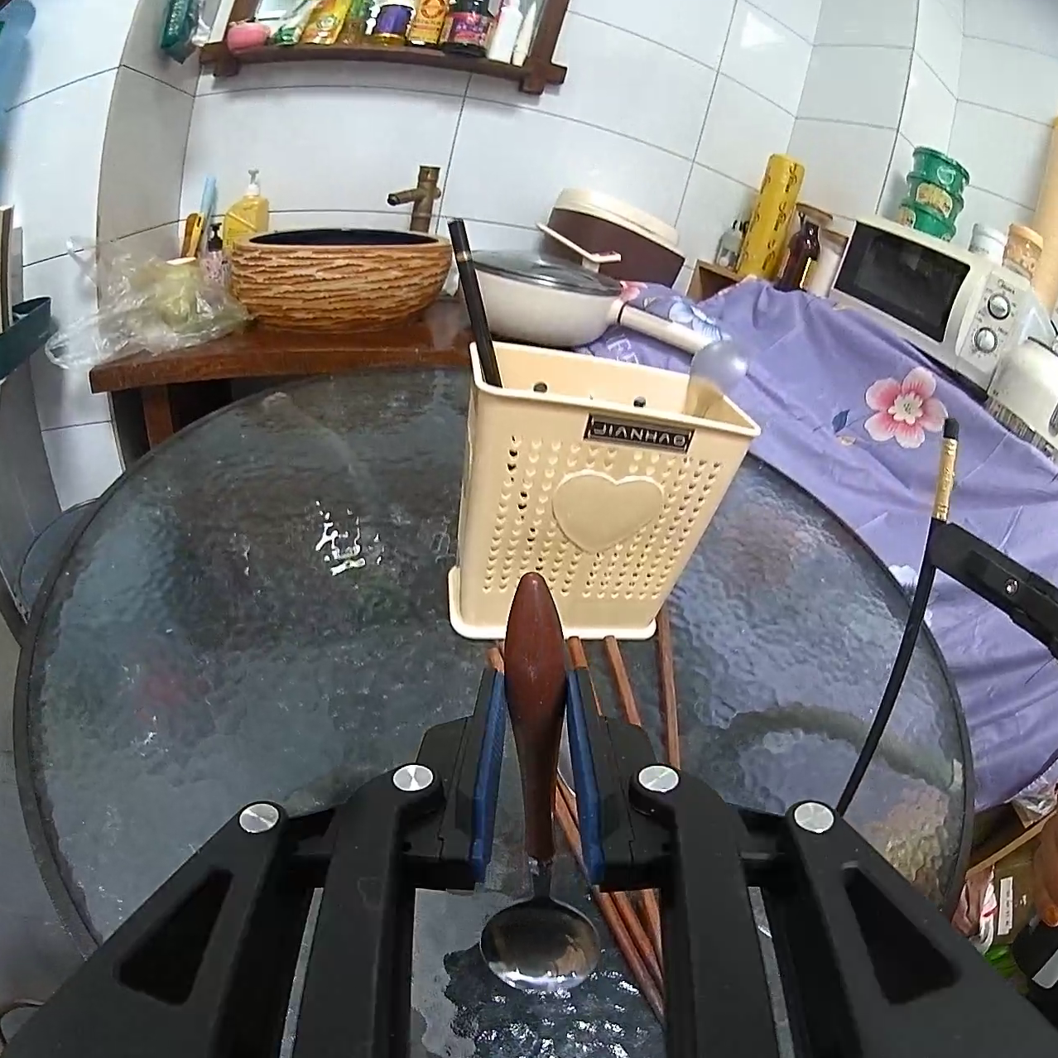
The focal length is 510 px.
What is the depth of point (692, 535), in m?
0.273
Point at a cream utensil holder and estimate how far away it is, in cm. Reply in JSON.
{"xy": [598, 492], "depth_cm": 24.1}
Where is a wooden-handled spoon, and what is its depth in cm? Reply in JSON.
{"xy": [535, 680], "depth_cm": 11.4}
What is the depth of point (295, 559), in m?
0.317
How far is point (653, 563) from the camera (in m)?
0.284
